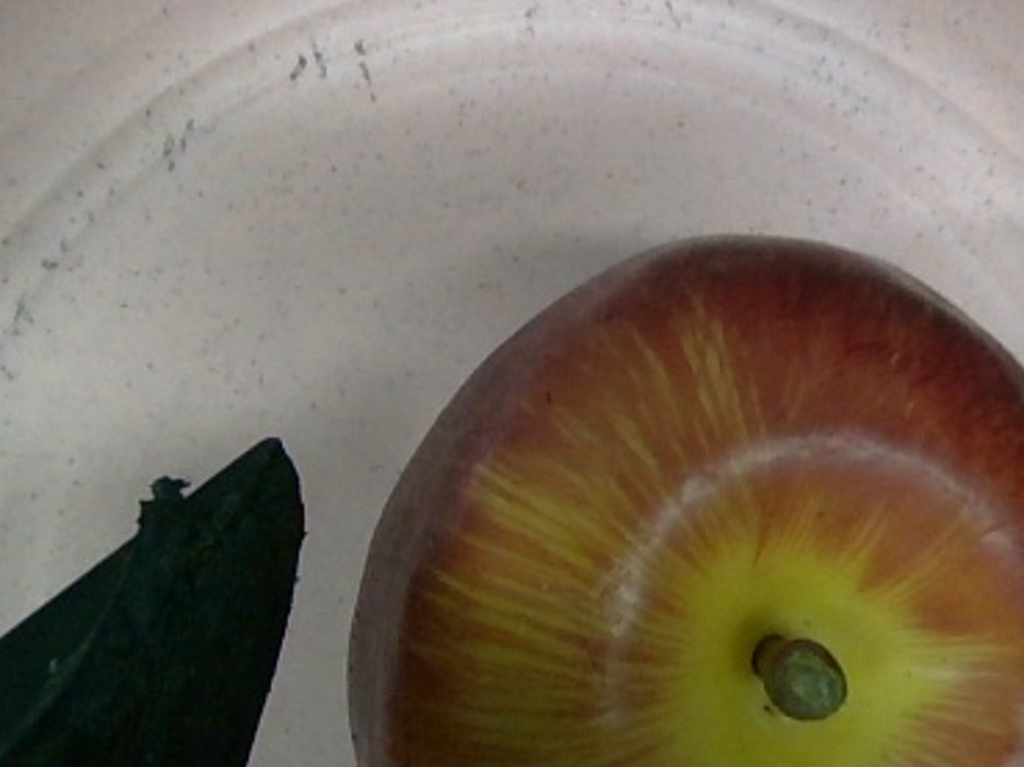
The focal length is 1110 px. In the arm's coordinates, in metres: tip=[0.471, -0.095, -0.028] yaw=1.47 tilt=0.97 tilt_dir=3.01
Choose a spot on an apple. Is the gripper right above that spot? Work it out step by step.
Apple: pixel (754, 616)
Spot straight below the gripper: (757, 481)
Error right in the image ≈ -0.003 m
Error up in the image ≈ -0.013 m
Image right, in the arm's axes = (cos(yaw), sin(yaw)) = (cos(1.47), sin(1.47)) = (0.101, 0.995)
Image up, in the arm's axes = (-sin(yaw), cos(yaw)) = (-0.995, 0.101)
Move = error right × image right + error up × image up = -0.003 × (0.101, 0.995) + (-0.013) × (-0.995, 0.101) = (0.013, -0.004) m
Goal = tip + move = (0.471, -0.095) + (0.013, -0.004) = (0.484, -0.099) m
Length of the move = √(0.013² + (-0.004)²) = 0.014 m
Lined up (within 0.02 m)? 0.014 < 0.02, so yes
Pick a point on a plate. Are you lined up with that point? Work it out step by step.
Plate: pixel (225, 178)
Spot straight below the gripper: (757, 481)
Error right in the image ≈ -0.071 m
Error up in the image ≈ 0.055 m
Image right, in the arm's axes = (cos(yaw), sin(yaw)) = (cos(1.47), sin(1.47)) = (0.101, 0.995)
Image up, in the arm's axes = (-sin(yaw), cos(yaw)) = (-0.995, 0.101)
Move = error right × image right + error up × image up = -0.071 × (0.101, 0.995) + 0.055 × (-0.995, 0.101) = (-0.062, -0.065) m
Goal = tip + move = (0.471, -0.095) + (-0.062, -0.065) = (0.409, -0.160) m
Length of the move = √((-0.062)² + (-0.065)²) = 0.090 m
Lined up (within 0.02 m)? 0.090 ≥ 0.02, so no
